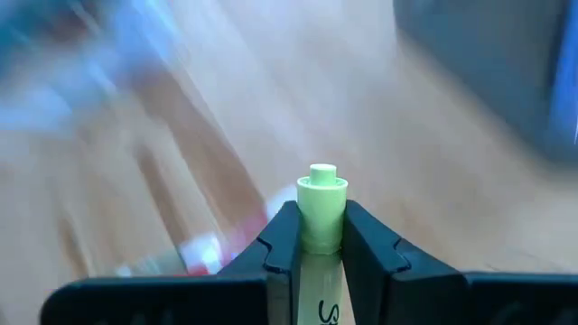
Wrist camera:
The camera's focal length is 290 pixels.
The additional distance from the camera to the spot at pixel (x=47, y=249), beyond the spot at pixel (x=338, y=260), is 0.181 m.
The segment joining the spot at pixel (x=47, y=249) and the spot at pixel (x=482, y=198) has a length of 0.374 m.
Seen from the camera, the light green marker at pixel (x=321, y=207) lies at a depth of 0.093 m.
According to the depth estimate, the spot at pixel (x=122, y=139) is 0.284 m from the camera.
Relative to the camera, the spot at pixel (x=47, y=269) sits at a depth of 0.273 m.
